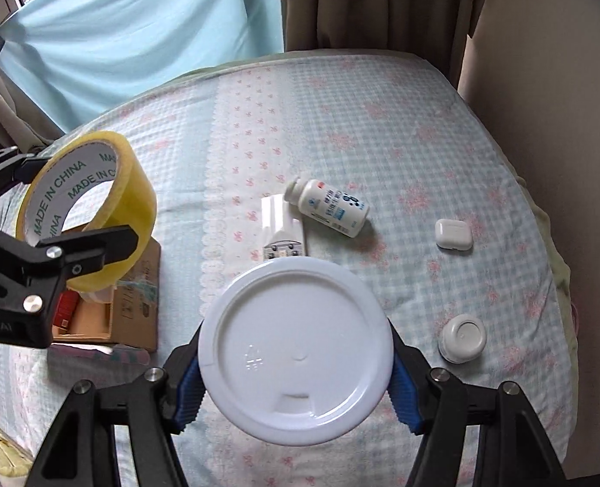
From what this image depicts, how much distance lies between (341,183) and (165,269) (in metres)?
0.283

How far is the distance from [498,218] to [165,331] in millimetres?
516

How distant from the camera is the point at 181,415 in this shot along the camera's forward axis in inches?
2.53

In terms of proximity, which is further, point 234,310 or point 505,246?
point 505,246

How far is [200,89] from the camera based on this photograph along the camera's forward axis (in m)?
0.549

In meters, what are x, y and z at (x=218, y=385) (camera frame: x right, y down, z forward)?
(-0.028, 0.050, 0.081)

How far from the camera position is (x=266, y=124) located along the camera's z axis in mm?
461

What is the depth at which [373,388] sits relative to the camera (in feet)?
0.270

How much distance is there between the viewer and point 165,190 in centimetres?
40.3

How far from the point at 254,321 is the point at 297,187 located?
10.06 inches

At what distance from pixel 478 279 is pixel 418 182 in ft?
0.567

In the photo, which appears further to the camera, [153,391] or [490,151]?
[490,151]

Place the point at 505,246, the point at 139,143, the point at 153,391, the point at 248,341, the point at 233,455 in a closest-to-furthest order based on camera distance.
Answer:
1. the point at 153,391
2. the point at 248,341
3. the point at 233,455
4. the point at 505,246
5. the point at 139,143

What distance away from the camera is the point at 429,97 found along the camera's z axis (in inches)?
18.21

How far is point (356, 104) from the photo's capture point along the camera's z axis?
474 millimetres

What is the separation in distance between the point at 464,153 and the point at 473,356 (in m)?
0.346

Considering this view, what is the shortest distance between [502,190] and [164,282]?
1.824ft

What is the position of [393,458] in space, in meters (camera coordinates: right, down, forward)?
(0.108, 0.237, 0.212)

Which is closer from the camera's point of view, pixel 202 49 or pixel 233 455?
pixel 233 455

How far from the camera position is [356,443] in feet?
0.747

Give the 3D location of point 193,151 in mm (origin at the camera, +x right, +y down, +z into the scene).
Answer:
(-193, -171, 441)

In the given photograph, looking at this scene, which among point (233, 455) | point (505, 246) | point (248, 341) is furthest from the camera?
point (505, 246)

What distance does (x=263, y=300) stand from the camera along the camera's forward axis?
0.098 meters
